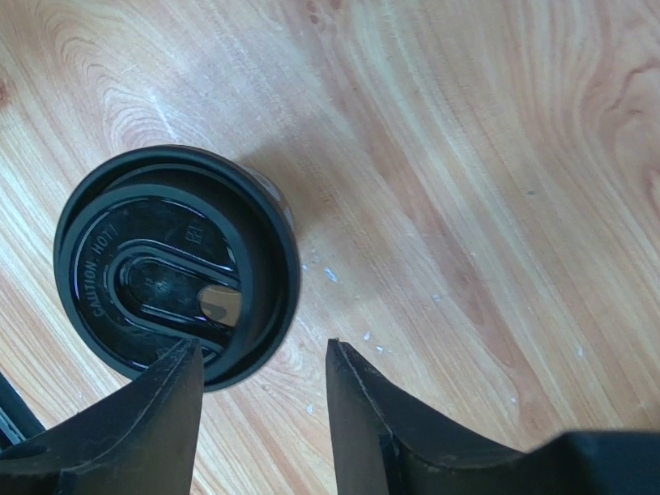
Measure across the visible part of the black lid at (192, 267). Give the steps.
True size ≈ 8.3 cm
Edges: (55, 244), (298, 285)
Size in the image = √((298 − 55)² + (285 − 244)²) = 246 px
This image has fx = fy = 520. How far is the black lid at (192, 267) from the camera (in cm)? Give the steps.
Depth = focal length × true size ÷ size in the image = 520 × 8.3 ÷ 246 = 17.5 cm
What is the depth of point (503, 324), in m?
0.26
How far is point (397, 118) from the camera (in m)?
0.24
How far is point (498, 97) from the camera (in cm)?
23.0
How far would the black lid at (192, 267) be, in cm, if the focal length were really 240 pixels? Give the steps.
Depth = focal length × true size ÷ size in the image = 240 × 8.3 ÷ 246 = 8.1 cm
